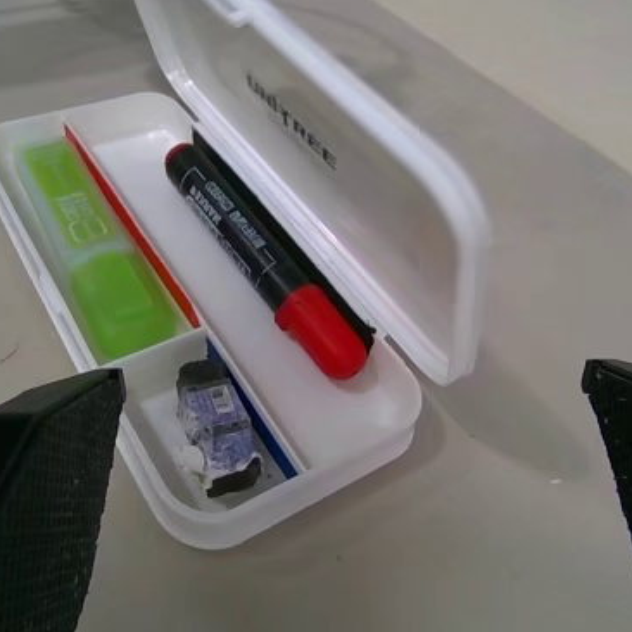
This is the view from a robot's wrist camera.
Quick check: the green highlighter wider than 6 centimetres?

no

